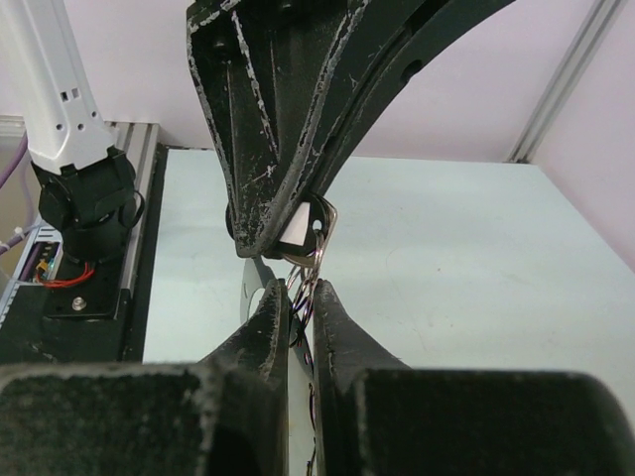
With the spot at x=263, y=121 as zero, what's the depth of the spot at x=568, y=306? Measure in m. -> 0.444 m
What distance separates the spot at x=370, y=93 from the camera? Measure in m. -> 0.133 m
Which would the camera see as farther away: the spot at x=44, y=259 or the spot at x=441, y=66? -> the spot at x=441, y=66
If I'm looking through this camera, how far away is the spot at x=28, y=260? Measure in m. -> 0.489 m
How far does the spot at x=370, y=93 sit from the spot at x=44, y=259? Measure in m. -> 0.500 m
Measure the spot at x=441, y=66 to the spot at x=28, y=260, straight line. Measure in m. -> 0.697 m
